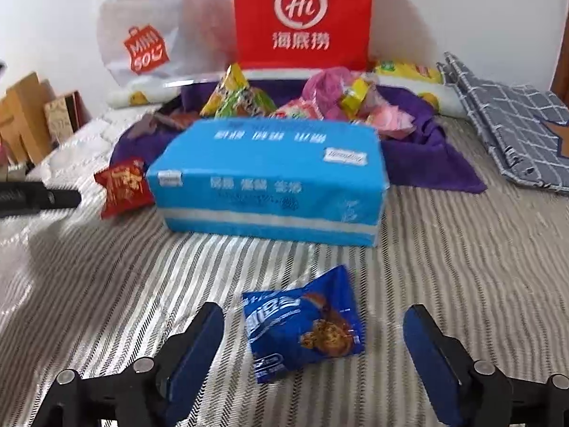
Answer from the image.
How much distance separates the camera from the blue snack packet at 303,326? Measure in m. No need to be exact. 0.14 meters.
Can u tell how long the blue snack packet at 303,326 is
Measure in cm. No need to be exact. 6 centimeters.
